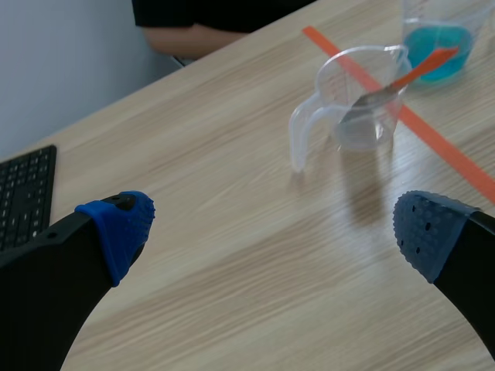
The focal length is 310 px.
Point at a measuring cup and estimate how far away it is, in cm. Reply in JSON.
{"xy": [360, 69], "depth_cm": 34.5}
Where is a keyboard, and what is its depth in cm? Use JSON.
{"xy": [26, 175], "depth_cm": 50.4}
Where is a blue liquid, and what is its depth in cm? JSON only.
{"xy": [423, 40], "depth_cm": 35.4}
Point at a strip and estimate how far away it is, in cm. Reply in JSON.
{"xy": [445, 150], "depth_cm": 33.6}
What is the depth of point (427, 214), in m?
0.091
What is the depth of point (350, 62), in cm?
34.0
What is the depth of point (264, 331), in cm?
29.0
